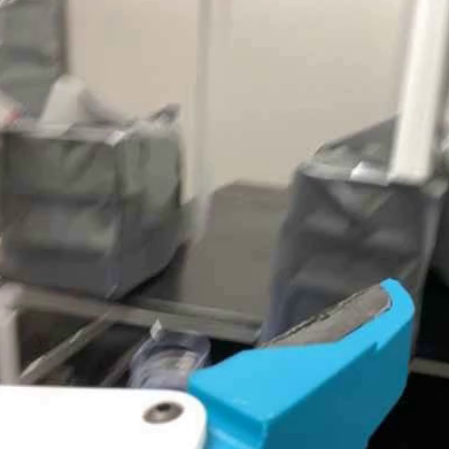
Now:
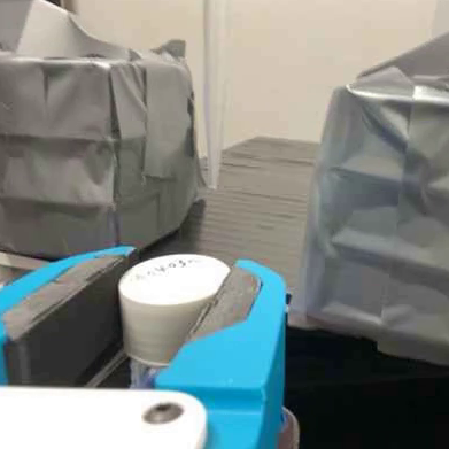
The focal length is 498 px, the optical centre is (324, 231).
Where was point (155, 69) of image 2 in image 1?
[151, 140]
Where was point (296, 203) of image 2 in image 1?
[270, 245]
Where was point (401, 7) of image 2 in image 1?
[367, 69]
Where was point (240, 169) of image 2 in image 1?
[221, 212]
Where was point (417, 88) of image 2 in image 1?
[359, 165]
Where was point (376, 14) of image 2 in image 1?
[345, 74]
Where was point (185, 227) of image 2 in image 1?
[172, 267]
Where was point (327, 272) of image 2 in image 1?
[290, 306]
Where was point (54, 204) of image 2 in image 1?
[65, 249]
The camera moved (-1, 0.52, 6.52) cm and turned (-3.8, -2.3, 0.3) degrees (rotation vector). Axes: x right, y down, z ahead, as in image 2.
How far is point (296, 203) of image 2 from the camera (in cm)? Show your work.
In image 1: (270, 245)
Lens distortion: small
Corrected for the turn = (270, 245) rotated by (3.8, 2.3, -0.3) degrees = (290, 212)
Shift in y = 212 - 203 = 9 px, too small to triangulate
Estimated depth ≈ 44.7 cm
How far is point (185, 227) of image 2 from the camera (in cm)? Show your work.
In image 1: (172, 267)
Lens distortion: small
Corrected for the turn = (172, 267) rotated by (3.8, 2.3, -0.3) degrees = (194, 234)
Shift in x = 194 - 185 = 9 px, too small to triangulate
Estimated depth ≈ 37.3 cm
